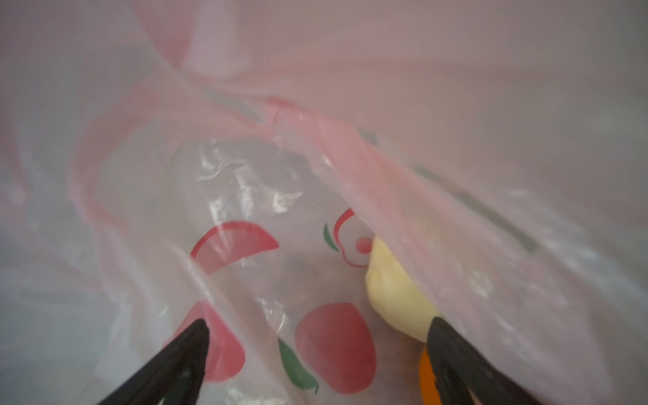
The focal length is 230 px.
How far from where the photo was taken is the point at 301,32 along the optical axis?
0.30 m

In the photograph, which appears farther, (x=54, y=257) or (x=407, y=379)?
(x=54, y=257)

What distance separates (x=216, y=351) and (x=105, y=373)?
0.10m

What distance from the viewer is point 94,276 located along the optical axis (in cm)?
22.2

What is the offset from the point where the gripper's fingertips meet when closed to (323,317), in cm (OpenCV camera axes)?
(0.5, 3.4, 8.0)

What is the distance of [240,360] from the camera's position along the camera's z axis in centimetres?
17.4

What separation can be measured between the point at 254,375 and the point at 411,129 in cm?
23.9

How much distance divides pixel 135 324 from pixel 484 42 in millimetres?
434

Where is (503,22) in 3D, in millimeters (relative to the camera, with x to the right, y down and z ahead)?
(205, -185, 251)

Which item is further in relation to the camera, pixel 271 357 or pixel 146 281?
pixel 146 281

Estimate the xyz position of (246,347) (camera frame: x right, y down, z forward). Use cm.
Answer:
(-5.7, 10.8, 17.7)

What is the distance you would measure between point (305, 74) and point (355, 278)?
224 mm

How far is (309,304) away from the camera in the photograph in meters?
0.18

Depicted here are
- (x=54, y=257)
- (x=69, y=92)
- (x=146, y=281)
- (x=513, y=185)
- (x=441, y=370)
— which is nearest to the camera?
(x=441, y=370)

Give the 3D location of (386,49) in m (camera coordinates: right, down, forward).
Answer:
(0.079, -0.165, 0.264)

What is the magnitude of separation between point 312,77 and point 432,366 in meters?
0.27

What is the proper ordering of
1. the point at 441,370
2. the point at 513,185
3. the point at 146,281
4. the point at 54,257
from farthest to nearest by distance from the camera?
the point at 54,257, the point at 146,281, the point at 513,185, the point at 441,370

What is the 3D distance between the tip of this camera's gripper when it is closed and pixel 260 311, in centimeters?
10.8

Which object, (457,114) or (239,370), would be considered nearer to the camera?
(239,370)

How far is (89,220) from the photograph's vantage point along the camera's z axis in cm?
24.7

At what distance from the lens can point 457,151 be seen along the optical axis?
205 mm

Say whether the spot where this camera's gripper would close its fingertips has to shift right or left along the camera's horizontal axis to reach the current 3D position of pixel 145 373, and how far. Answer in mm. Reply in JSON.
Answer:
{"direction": "left", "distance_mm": 49}

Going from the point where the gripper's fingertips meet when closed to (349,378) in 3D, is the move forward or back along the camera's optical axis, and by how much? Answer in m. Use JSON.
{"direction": "forward", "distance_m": 0.064}

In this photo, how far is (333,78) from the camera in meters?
0.26

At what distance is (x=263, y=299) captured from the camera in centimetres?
18.7

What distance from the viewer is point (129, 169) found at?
0.26 m

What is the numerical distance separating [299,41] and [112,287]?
330 mm
